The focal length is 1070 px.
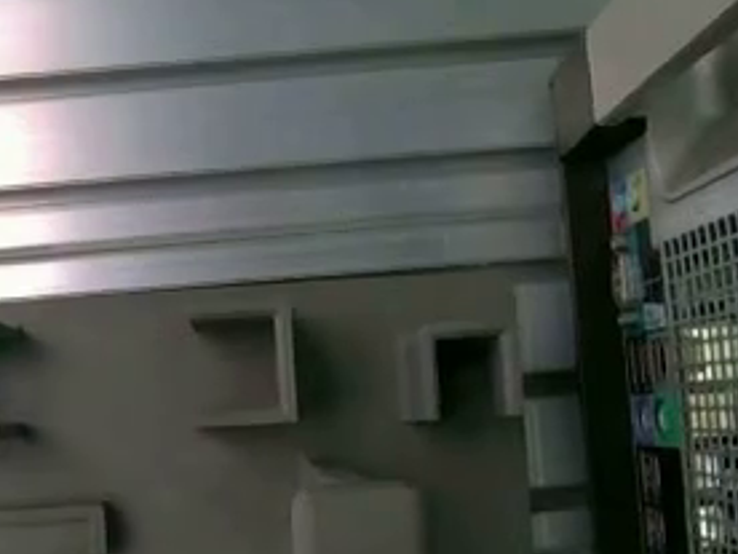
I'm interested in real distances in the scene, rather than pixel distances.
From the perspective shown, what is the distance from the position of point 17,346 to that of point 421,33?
17.9 cm

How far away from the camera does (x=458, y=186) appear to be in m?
0.384

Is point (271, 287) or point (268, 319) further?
point (271, 287)

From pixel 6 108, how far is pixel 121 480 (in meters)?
0.139

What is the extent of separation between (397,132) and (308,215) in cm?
4.3

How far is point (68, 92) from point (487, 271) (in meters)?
0.161

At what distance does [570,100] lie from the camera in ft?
1.164

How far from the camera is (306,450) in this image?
361mm

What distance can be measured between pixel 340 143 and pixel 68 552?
170 mm

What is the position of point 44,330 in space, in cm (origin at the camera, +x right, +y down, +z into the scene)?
(-11.3, 1.8, 35.9)

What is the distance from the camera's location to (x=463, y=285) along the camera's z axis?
37.4 centimetres

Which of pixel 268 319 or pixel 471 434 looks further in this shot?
pixel 471 434

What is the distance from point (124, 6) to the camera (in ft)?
1.248

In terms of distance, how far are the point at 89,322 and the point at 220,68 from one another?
0.333ft

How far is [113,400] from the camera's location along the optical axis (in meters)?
0.357

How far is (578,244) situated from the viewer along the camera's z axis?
0.366 meters

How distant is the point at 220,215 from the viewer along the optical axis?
0.375m

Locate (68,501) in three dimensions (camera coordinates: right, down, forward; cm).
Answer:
(-10.3, 7.7, 35.0)

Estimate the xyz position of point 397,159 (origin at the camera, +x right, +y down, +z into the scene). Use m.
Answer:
(0.009, -0.041, 0.383)

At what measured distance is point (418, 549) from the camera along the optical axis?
223mm
